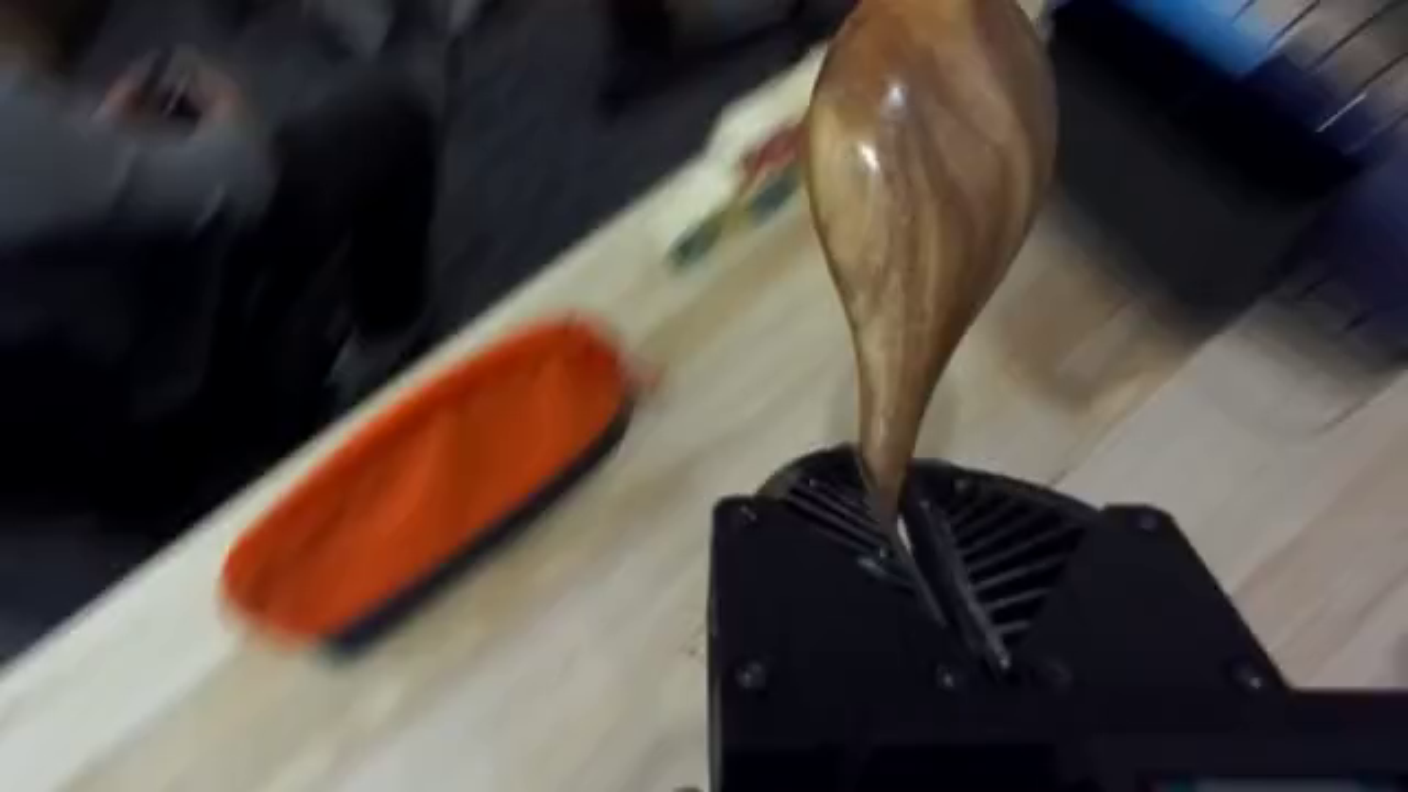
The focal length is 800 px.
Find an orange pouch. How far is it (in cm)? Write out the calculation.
Location: (463, 460)
Edges: (254, 620), (611, 345)
Size in the image = √((611 - 254)² + (620 - 345)²) = 451 px
True size ≈ 23.0 cm
Depth = focal length · true size / size in the image = 800 · 23.0 / 451 = 40.8 cm
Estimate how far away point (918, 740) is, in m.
0.10
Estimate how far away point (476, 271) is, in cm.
170.5
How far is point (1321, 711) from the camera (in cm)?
9.9
